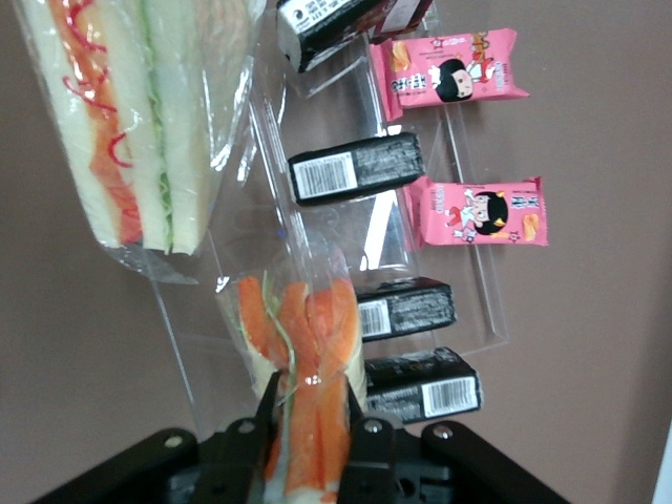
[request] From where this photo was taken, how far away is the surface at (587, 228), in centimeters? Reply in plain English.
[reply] The camera sees the surface at (587, 228) at a depth of 39.6cm.
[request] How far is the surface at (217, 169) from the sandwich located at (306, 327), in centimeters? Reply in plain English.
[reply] The Euclidean distance from the surface at (217, 169) to the sandwich located at (306, 327) measures 8.2cm.
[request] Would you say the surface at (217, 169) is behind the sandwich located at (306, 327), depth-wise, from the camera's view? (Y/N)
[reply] Y
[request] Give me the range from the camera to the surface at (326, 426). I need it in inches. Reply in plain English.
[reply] Seen from the camera, the surface at (326, 426) lies at a depth of 4.5in.
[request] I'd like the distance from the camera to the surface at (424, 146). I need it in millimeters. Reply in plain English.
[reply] The range from the camera to the surface at (424, 146) is 366mm.
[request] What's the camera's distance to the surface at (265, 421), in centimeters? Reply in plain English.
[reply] Seen from the camera, the surface at (265, 421) lies at a depth of 11.5cm.
